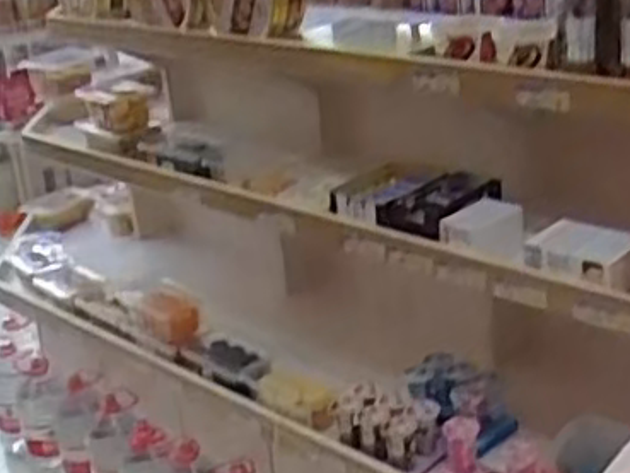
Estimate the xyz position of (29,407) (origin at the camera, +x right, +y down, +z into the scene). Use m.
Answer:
(-0.774, 0.463, 2.719)

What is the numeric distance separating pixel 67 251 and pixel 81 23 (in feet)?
2.088

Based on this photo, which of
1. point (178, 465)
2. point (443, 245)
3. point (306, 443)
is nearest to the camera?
point (443, 245)

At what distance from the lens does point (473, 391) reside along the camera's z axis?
1.913m

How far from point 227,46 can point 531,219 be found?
0.848 m

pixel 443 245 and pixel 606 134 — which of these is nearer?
pixel 606 134

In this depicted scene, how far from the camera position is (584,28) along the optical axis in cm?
153.3

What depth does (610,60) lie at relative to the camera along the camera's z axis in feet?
5.083

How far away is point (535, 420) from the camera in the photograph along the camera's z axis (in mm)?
2123

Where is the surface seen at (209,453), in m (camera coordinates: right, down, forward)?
(-0.239, 0.489, 2.254)

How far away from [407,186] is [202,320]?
2.058 ft

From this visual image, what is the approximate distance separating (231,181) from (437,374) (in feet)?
1.898

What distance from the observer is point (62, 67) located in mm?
2826

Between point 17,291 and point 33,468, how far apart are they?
0.498 meters

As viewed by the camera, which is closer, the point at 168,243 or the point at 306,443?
the point at 306,443

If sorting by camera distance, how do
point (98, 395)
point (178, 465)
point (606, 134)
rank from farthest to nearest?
point (98, 395) > point (178, 465) > point (606, 134)

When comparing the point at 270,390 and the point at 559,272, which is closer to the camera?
the point at 559,272

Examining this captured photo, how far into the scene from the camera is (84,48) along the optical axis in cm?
281.2

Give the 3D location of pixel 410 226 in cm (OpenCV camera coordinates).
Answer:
(17.1, -1.8, 177.8)

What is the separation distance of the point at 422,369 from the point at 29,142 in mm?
1369

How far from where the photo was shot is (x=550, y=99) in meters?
1.579

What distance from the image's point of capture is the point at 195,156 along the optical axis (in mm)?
2234

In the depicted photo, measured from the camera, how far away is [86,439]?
267.5cm
